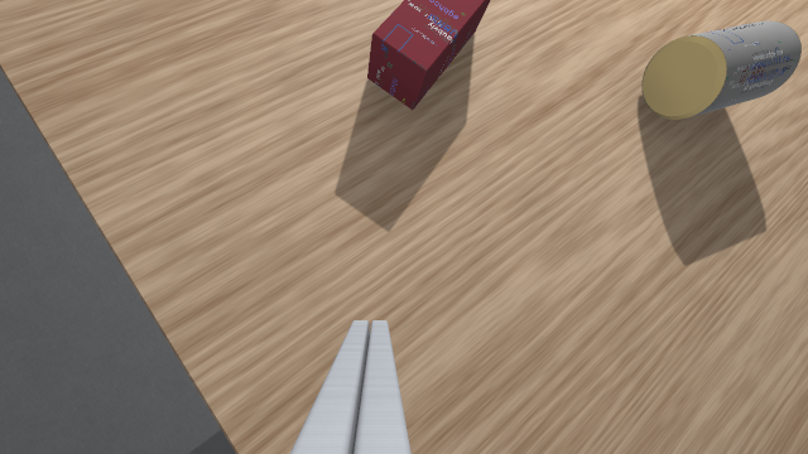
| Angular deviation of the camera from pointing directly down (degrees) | 17 |
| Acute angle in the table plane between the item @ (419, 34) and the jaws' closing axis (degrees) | 57 |
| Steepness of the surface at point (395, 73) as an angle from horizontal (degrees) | 90 |
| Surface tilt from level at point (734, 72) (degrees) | 31 |
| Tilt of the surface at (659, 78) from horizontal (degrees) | 90 |
